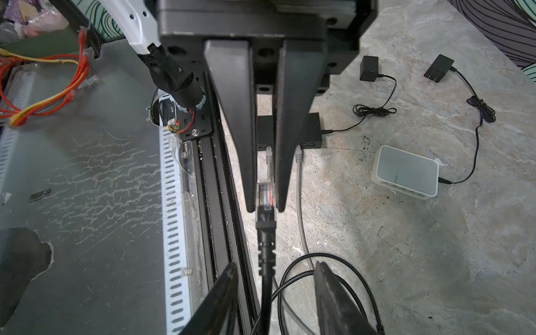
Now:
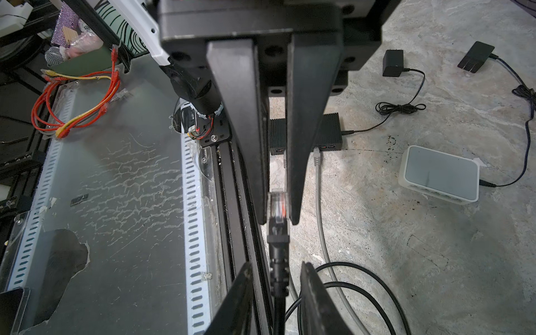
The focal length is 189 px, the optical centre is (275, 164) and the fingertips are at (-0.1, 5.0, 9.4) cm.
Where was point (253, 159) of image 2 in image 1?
[245, 151]
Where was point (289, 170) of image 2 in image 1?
[277, 161]
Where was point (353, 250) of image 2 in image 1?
[330, 242]
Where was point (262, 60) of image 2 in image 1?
[255, 60]
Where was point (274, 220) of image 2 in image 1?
[263, 208]
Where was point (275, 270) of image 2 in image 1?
[263, 252]
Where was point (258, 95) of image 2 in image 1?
[252, 92]
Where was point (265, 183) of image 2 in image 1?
[254, 173]
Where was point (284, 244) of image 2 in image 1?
[271, 230]
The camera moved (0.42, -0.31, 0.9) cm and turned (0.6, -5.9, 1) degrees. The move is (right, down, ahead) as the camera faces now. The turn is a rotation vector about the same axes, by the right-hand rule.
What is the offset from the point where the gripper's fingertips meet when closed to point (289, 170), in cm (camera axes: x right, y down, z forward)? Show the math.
Match in image 1: (277, 161)
Lens distortion: small
Corrected for the turn = (277, 161) rotated by (-0.6, 5.9, -1) degrees = (297, 163)
Shift in x = 297 - 289 = 8 px, too small to triangulate
Depth ≈ 8.8 cm
Right of the camera = (x - centre x) * depth / focal length = (289 - 275) * 8.8 / 189 = 0.7 cm
Down from the camera = (y - centre y) * depth / focal length = (170 - 164) * 8.8 / 189 = 0.3 cm
Offset = (right, down, depth) - fingertips = (0.7, 0.3, 8.8) - (-0.1, 5.0, 9.4) = (0.8, -4.7, -0.6) cm
Between the fingers? no
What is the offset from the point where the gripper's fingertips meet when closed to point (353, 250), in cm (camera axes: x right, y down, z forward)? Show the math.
Match in image 1: (330, 242)
Lens distortion: small
Corrected for the turn = (330, 242) rotated by (-0.6, 5.9, -1) degrees = (354, 246)
Shift in y = 246 - 250 = -4 px, too small to triangulate
Depth ≈ 30.5 cm
Right of the camera ≈ 12.5 cm
Down from the camera ≈ 13.0 cm
Offset = (right, down, depth) - fingertips = (12.5, 13.0, 30.5) - (-0.1, 5.0, 9.4) = (12.6, 8.0, 21.1) cm
Between the fingers? no
